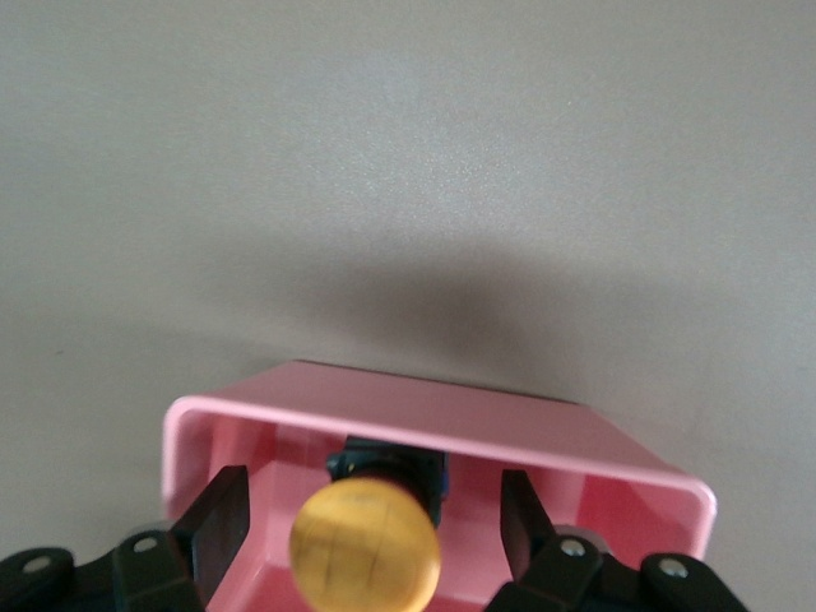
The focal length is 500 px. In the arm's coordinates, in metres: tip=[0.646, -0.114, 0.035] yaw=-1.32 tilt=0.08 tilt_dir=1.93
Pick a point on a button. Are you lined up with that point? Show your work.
Button: pixel (362, 545)
Where the gripper would land: (378, 487)
Offset right in the image ≈ 0.002 m
Offset up in the image ≈ 0.007 m (as if seen from straight overhead; perspective puts the point's pixel below the landing spot)
Image right, in the arm's axes = (cos(yaw), sin(yaw)) = (cos(-1.32), sin(-1.32)) = (0.248, -0.969)
Image up, in the arm's axes = (-sin(yaw), cos(yaw)) = (0.969, 0.248)
Move = offset right × image right + offset up × image up = 0.002 × (0.248, -0.969) + 0.007 × (0.969, 0.248) = (0.007, 0.000) m
Goal = tip + move = (0.646, -0.114) + (0.007, 0.000) = (0.653, -0.114) m
Distance to move = √(0.007² + 0.000²) = 0.007 m
Lined up (within 0.02 m)? 0.007 < 0.02, so yes
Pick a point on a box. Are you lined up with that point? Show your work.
Box: pixel (434, 422)
Where the gripper would land: (378, 487)
Offset right in the image ≈ 0.019 m
Offset up in the image ≈ 0.028 m
Image right, in the arm's axes = (cos(yaw), sin(yaw)) = (cos(-1.32), sin(-1.32)) = (0.248, -0.969)
Image up, in the arm's axes = (-sin(yaw), cos(yaw)) = (0.969, 0.248)
Move = offset right × image right + offset up × image up = 0.019 × (0.248, -0.969) + 0.028 × (0.969, 0.248) = (0.032, -0.011) m
Goal = tip + move = (0.646, -0.114) + (0.032, -0.011) = (0.678, -0.125) m
Distance to move = √(0.032² + (-0.011)²) = 0.034 m
Lined up (within 0.02 m)? 0.034 ≥ 0.02, so no
